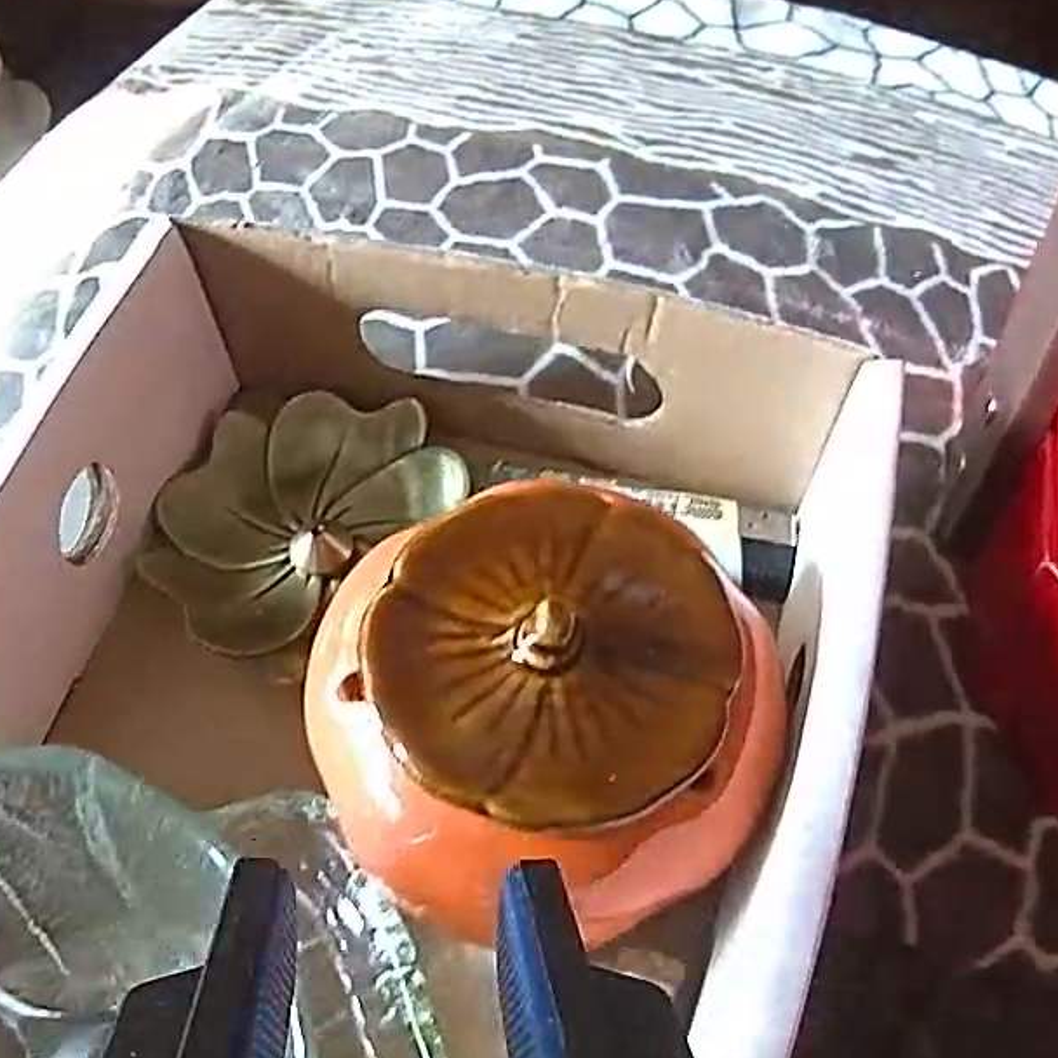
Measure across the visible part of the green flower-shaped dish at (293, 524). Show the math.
Actual size ≈ 8.1 cm
Edge pixels: (179, 614), (404, 396)
Size in pixels = √((404 − 179)² + (614 − 396)²) = 313 px
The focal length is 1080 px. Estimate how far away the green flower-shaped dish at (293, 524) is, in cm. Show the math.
Distance from the camera = focal length × actual size ÷ size in pixels = 1080 × 8.1 ÷ 313 = 27.9 cm
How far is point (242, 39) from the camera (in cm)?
40.4
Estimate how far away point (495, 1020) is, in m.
0.212
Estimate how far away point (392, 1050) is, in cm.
20.9
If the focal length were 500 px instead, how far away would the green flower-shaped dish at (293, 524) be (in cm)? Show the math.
Distance from the camera = focal length × actual size ÷ size in pixels = 500 × 8.1 ÷ 313 = 12.9 cm
